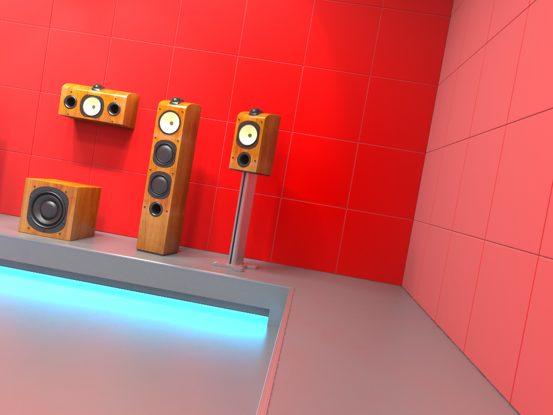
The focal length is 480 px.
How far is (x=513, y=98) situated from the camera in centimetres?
200

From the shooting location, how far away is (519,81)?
1.97 meters

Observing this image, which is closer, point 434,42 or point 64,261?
point 64,261

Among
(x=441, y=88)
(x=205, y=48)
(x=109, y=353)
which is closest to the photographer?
(x=109, y=353)

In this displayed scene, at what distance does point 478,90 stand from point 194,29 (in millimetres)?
2150

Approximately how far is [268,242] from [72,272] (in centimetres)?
139

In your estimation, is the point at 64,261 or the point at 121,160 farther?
the point at 121,160

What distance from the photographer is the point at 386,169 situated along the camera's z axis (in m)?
3.55

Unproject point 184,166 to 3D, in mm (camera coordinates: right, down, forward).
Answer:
(-621, -275, 3232)

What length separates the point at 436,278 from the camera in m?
2.68

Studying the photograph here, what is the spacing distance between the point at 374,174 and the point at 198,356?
198 centimetres

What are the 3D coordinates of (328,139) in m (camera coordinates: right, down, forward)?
(0.39, -0.51, 3.58)

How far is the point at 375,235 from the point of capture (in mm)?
3575

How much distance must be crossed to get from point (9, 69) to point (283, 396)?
142 inches

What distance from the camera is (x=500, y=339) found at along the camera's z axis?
5.68 ft

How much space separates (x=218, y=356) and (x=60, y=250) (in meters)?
1.34

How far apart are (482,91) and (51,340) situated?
2.37m

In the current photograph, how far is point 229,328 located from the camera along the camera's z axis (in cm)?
269

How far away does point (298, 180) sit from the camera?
3.61 meters

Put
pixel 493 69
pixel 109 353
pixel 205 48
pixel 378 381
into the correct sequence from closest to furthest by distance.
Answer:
pixel 378 381, pixel 109 353, pixel 493 69, pixel 205 48

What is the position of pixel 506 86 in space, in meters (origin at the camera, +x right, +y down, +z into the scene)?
(1.01, -0.53, 2.11)

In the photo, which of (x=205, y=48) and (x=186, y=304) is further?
(x=205, y=48)

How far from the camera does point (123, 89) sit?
3696 millimetres
